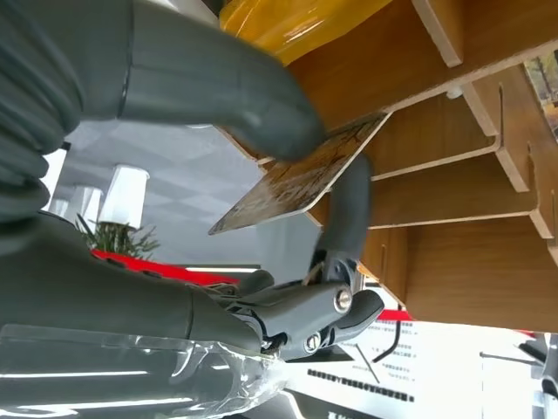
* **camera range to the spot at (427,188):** 15cm
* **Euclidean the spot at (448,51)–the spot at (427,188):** 7cm
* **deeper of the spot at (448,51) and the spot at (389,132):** the spot at (389,132)
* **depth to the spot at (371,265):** 22cm
